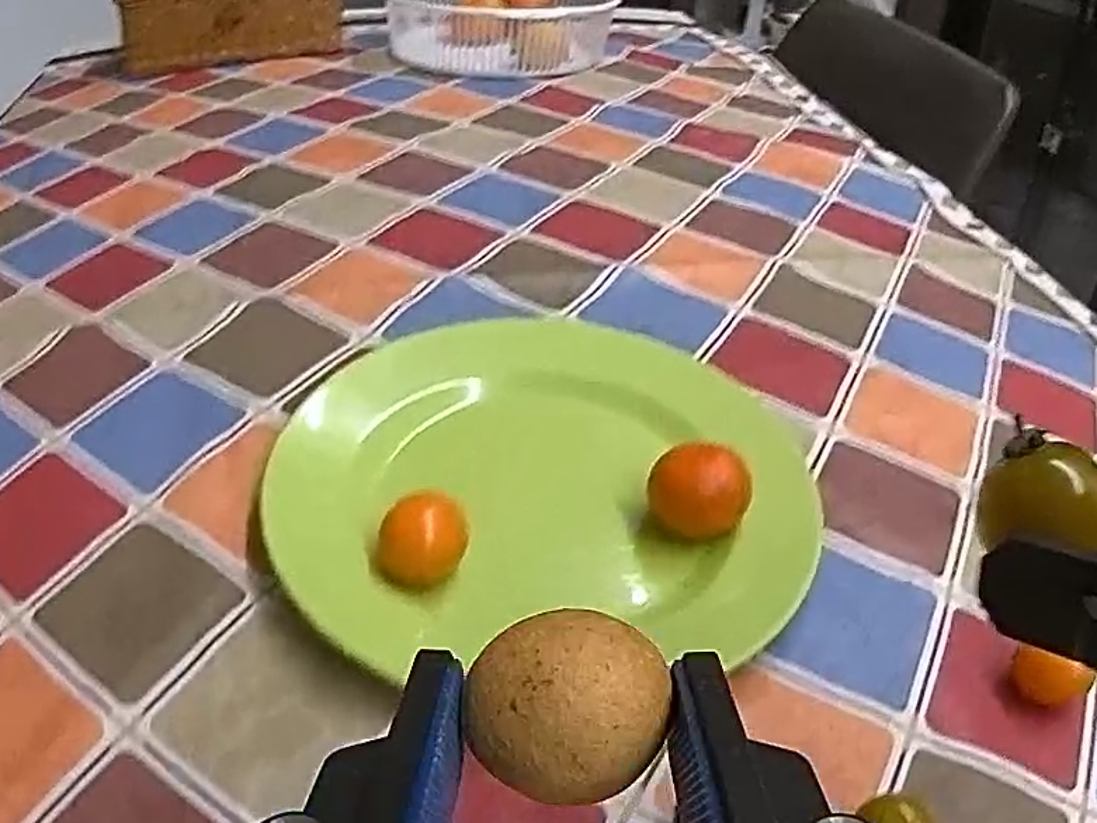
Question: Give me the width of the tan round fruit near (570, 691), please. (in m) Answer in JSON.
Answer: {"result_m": 0.027}

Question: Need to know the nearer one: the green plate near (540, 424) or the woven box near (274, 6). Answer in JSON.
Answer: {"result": "green plate"}

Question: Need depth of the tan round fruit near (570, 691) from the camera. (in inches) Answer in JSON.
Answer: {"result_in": 4.2}

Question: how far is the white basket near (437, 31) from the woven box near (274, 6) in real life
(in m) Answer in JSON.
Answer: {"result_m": 0.206}

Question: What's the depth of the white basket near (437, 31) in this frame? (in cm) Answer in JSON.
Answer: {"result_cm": 77.5}

